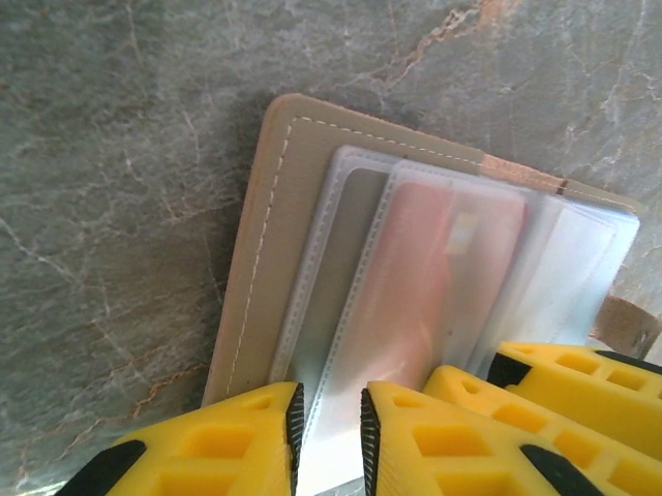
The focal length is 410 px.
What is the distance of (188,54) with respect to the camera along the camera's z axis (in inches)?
2.52

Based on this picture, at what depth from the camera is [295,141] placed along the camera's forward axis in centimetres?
7.6

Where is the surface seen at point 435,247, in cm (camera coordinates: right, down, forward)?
(2.7, 0.0, 10.2)

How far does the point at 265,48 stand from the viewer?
0.228 feet

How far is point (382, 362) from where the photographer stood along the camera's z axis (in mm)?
106

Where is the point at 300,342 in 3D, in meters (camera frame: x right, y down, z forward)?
(-0.006, 0.021, 0.090)

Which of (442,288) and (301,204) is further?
(442,288)

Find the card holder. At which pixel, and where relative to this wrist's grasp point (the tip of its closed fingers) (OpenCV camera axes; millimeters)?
(264, 258), offset (-13, -33, -14)

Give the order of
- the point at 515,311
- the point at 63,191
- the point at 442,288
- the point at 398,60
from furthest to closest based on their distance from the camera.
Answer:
the point at 515,311 → the point at 442,288 → the point at 398,60 → the point at 63,191

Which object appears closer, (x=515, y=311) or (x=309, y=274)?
(x=309, y=274)

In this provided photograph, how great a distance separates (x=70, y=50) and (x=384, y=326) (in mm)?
82

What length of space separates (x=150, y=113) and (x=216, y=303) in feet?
0.125

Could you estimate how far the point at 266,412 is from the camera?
7.4cm

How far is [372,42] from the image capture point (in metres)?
0.079

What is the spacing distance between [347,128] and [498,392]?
0.075m

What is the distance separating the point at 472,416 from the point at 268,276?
0.150ft

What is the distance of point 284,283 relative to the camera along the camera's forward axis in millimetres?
84

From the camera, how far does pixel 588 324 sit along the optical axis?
161mm
